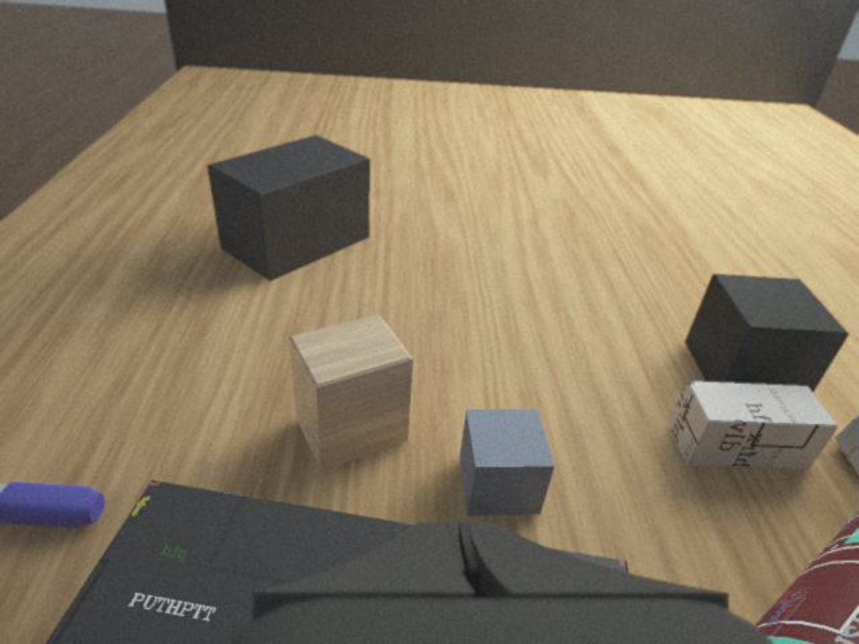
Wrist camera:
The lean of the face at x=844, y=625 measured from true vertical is 53°.
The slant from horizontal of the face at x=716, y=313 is 90°.
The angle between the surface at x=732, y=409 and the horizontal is 0°.
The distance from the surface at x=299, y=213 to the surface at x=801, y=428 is 291 millimetres.
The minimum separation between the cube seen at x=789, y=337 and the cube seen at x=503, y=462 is 115 millimetres.
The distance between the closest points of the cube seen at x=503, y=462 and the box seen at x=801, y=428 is 75 millimetres.
